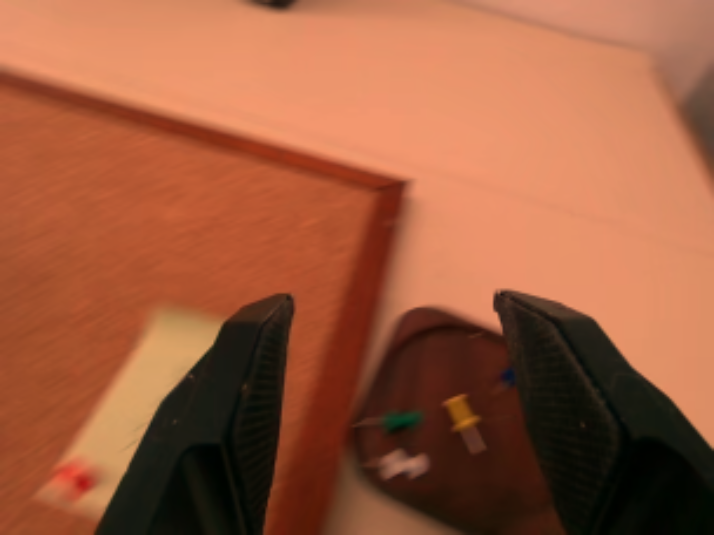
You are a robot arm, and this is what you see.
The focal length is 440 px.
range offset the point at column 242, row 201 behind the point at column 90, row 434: 3.5 inches
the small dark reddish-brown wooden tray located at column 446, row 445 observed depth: 6.6 inches
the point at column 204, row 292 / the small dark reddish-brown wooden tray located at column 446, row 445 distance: 4.7 inches
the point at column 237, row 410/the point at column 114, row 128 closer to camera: the point at column 237, row 410
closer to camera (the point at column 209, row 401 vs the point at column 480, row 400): the point at column 209, row 401
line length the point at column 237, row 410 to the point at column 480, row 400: 5.6 inches
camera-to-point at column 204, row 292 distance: 7.6 inches
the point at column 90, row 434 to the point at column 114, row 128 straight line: 7.4 inches
